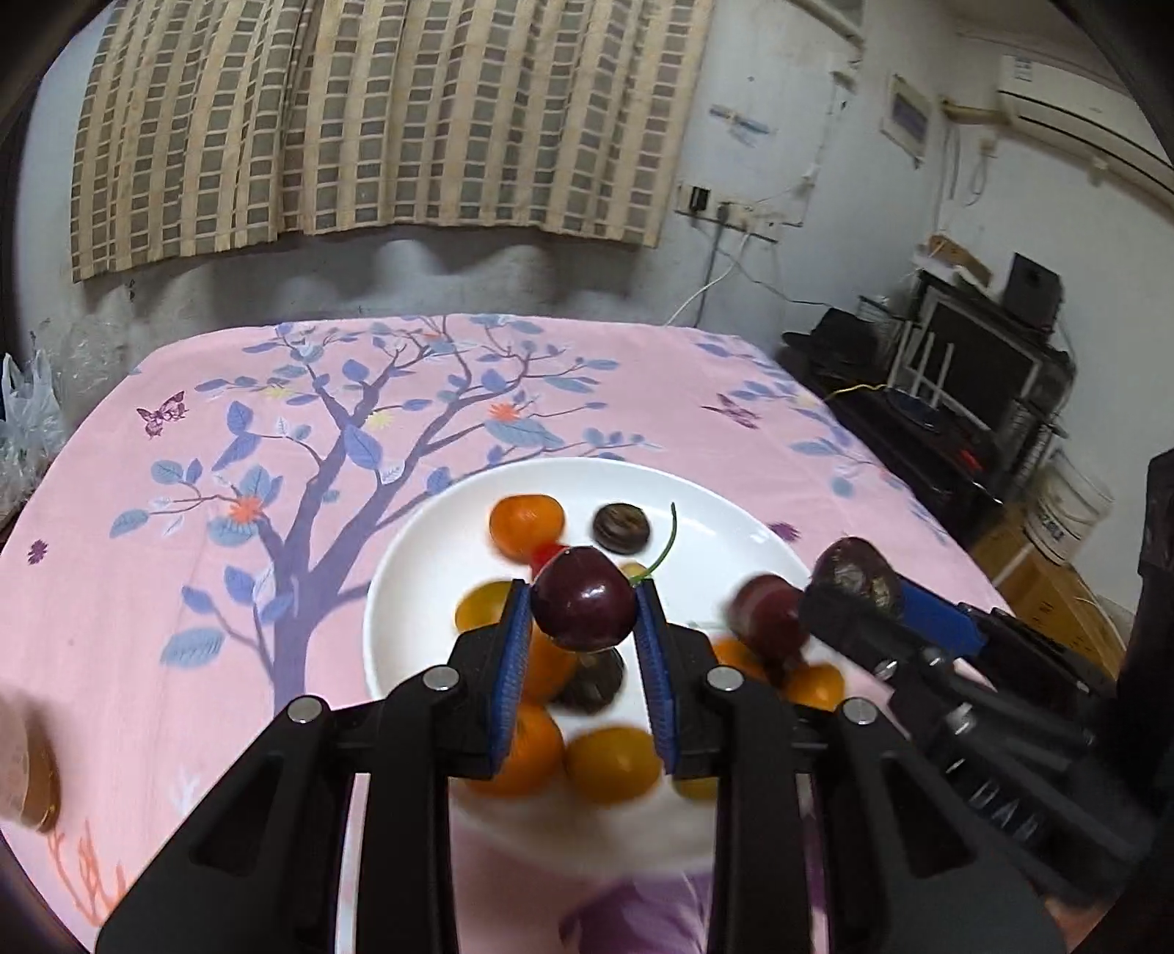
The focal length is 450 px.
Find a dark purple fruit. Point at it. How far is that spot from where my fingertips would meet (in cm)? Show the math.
Where the fingertips would meet: pixel (580, 601), depth ≈ 13.1 cm
Dark purple fruit: pixel (580, 597), depth ≈ 10.8 cm
Forward = object depth - fingertip depth = 10.8 - 13.1 = -2.3 cm
Right of the fingertips ≈ 0.0 cm
Down from the fingertips ≈ -0.7 cm
Distance = √(forward² + right² + down²) = √((-2.3)² + 0.0² + (-0.7)²) = 2.4 cm
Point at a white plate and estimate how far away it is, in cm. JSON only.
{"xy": [442, 551], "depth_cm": 24.1}
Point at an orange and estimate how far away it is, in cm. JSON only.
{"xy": [532, 763], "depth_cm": 14.3}
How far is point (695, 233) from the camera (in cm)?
98.6
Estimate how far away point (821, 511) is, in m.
0.36
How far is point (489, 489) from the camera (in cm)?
27.4
